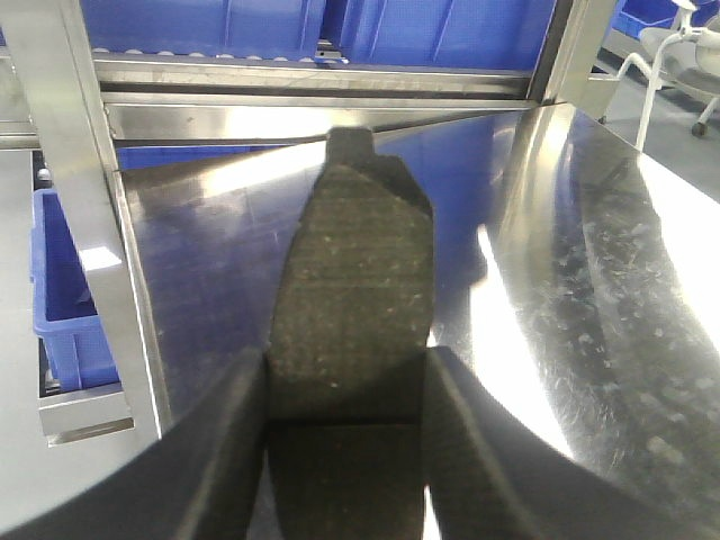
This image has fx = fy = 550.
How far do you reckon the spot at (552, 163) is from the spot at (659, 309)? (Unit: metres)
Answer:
Roughly 0.237 m in a straight line.
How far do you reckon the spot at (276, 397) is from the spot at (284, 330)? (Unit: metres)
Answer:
Roughly 0.013 m in a straight line.
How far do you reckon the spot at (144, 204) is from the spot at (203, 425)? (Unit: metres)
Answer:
Roughly 0.497 m in a straight line.
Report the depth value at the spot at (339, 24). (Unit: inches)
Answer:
I'd say 29.0 in.
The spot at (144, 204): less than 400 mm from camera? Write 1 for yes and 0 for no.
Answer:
0
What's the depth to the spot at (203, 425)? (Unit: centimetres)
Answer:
It's roughly 8.4 cm from the lens.
